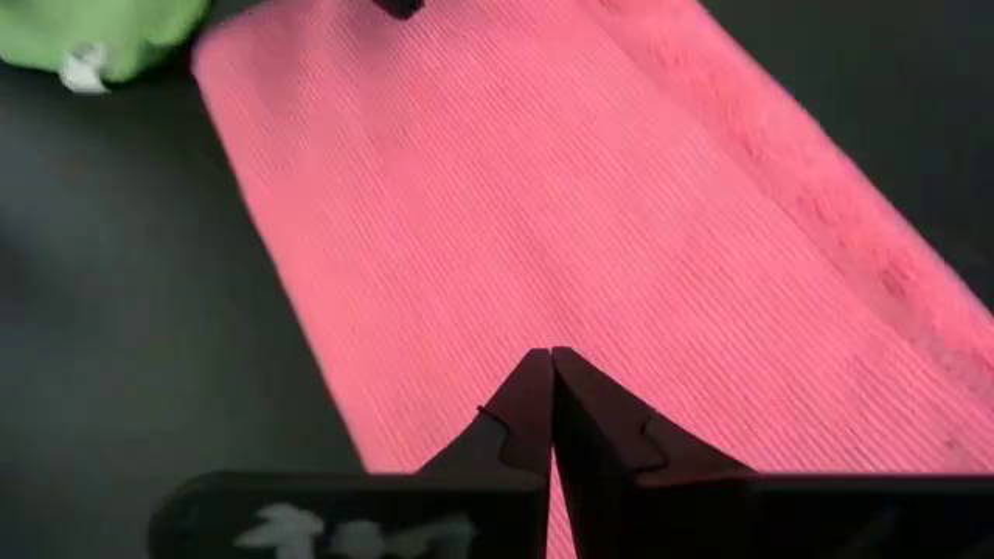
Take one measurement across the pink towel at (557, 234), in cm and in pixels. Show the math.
True span: about 20.2 cm
Endpoints: (262, 234), (916, 236)
Span in pixels = sqrt((916 - 262)^2 + (236 - 234)^2) = 654 px
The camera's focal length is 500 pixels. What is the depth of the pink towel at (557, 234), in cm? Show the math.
Depth = focal length * true span / span in pixels = 500 * 20.2 / 654 = 15.4 cm
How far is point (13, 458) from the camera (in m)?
0.188
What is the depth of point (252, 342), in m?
0.174
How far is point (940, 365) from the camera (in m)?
0.122
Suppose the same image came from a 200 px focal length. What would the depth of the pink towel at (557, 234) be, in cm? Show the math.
Depth = focal length * true span / span in pixels = 200 * 20.2 / 654 = 6.2 cm
